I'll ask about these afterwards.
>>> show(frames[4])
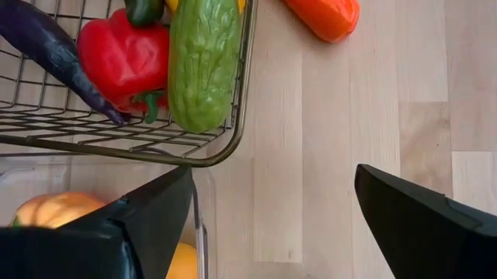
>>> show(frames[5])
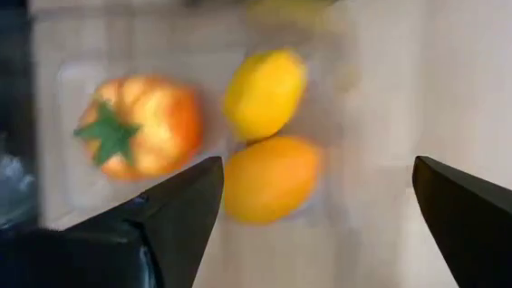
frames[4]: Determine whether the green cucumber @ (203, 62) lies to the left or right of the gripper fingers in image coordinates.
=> left
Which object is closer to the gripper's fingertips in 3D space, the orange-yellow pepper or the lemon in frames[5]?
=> lemon
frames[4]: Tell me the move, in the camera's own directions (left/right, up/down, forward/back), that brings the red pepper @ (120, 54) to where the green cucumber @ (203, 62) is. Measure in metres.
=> right: 0.069, down: 0.013, back: 0.020
